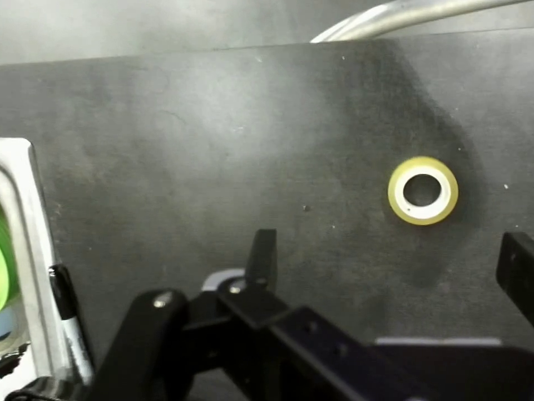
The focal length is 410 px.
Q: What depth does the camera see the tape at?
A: Its depth is about 28.2 cm.
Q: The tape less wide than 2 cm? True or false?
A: False.
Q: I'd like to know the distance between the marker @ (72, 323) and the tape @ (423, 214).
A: Close to 31.7 cm.
